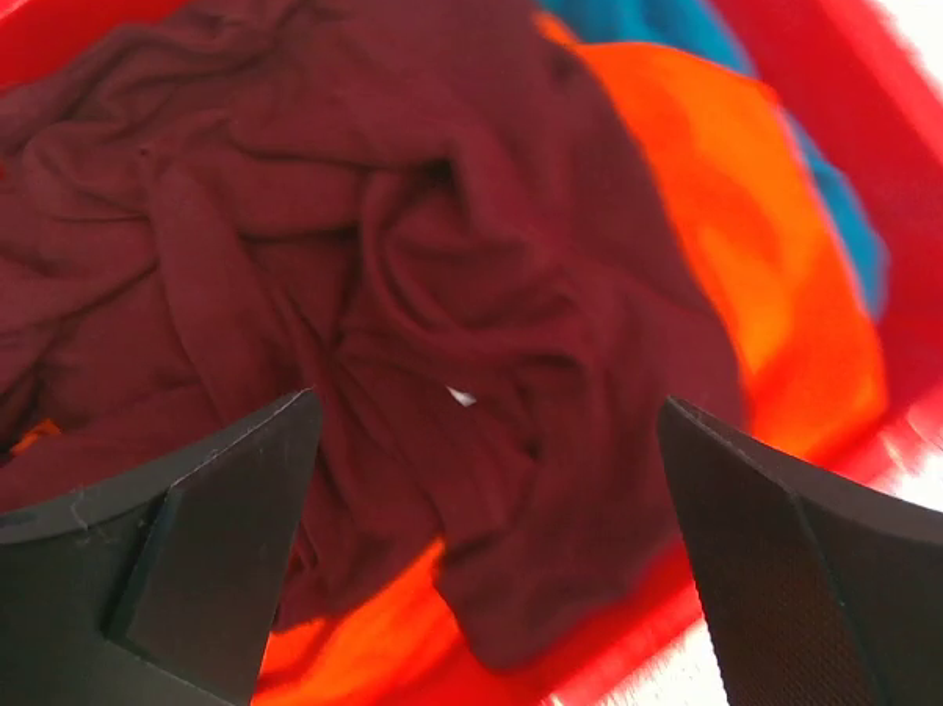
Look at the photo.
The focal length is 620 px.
Sideways direction to move the gripper away from the maroon cloth at pixel 339,180?

Right

In the photo, is the red bin at pixel 816,39 further right or further left than the maroon cloth at pixel 339,180?

Right

To get the red bin at pixel 816,39 onto the maroon cloth at pixel 339,180, is the required image direction down or up?

Down

